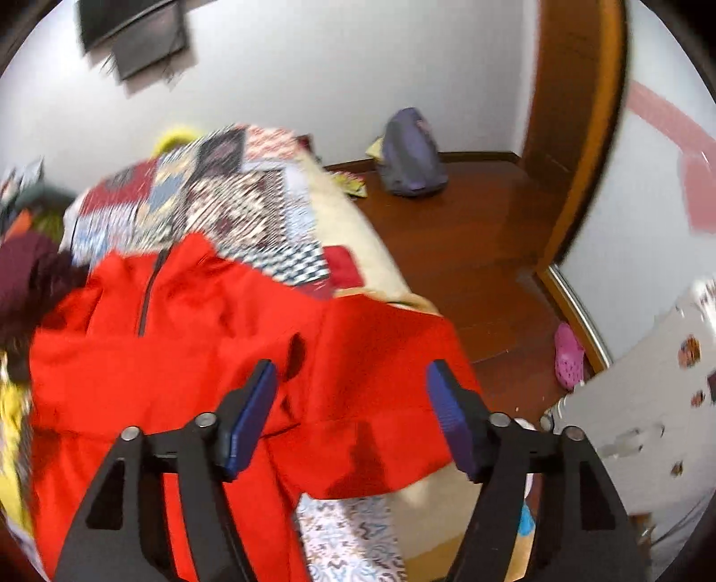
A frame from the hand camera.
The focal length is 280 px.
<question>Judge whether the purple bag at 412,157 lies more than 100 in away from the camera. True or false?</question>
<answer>false</answer>
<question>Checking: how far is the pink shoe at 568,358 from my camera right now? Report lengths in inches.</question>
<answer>about 25.2 in</answer>
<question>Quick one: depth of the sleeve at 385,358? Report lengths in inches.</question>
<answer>about 9.5 in</answer>
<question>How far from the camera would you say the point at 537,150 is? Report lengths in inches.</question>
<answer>about 48.4 in</answer>
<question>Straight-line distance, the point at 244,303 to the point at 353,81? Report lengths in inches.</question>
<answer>about 49.9 in</answer>
